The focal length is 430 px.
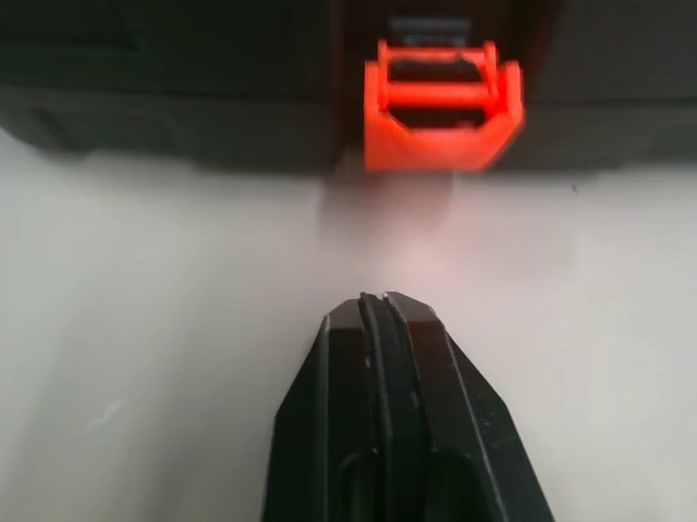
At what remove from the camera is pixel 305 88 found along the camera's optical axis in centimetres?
9.0

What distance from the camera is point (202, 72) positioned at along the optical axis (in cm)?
8.8

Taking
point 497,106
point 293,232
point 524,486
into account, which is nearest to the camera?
point 524,486

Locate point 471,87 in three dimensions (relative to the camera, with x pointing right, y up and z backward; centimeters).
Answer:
(2.4, 3.3, -8.3)

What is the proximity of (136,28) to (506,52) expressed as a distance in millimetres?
71

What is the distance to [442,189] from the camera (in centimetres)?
12.2

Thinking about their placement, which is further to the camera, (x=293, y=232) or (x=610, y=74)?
(x=293, y=232)

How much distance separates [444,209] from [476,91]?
0.133 feet

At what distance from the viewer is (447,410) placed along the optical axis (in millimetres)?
60

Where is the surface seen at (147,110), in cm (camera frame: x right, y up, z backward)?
(-4.6, 3.4, -9.9)

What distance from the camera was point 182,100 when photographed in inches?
3.75

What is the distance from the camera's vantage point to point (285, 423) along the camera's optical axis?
0.060m

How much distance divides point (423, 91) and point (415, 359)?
0.167 feet

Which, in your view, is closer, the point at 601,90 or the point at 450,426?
the point at 450,426

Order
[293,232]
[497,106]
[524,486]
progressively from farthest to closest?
[293,232], [497,106], [524,486]

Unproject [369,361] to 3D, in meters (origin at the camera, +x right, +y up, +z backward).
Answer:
(0.003, -0.016, -0.067)

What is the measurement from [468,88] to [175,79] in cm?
6.0

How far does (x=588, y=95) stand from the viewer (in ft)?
0.298

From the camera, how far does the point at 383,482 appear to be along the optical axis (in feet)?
0.188

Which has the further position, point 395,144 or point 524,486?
point 395,144

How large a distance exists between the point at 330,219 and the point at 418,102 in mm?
44

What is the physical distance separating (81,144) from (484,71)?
104 millimetres

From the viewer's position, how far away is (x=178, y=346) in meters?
0.099
